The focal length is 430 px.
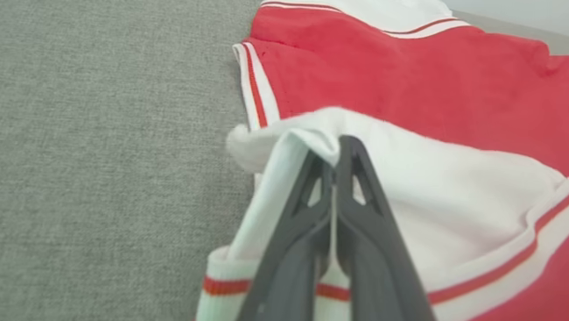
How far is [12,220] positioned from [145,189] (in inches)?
1.65

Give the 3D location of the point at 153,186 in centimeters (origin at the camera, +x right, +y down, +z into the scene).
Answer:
(-4.9, 0.9, 16.5)

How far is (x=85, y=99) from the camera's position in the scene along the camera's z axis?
186 mm

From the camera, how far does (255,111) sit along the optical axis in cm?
20.0

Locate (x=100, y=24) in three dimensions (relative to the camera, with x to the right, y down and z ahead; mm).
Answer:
(-94, -70, 222)

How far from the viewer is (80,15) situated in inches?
8.82

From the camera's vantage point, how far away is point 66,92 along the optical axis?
0.186 metres

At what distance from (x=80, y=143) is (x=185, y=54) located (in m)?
0.075

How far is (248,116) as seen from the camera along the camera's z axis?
0.200 m

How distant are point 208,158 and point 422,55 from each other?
165 mm

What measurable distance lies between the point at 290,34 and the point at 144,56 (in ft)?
0.274

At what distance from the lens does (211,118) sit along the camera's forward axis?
0.194m

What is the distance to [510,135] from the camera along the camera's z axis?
0.771 feet

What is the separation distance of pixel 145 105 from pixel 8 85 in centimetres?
5.4

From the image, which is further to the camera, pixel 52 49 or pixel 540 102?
pixel 540 102

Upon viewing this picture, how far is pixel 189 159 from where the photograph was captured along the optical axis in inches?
6.97

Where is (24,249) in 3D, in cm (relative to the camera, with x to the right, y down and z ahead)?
(-8.1, 2.8, 14.1)

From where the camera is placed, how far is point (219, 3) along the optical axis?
26.8 centimetres

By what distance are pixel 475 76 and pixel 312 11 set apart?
0.379ft
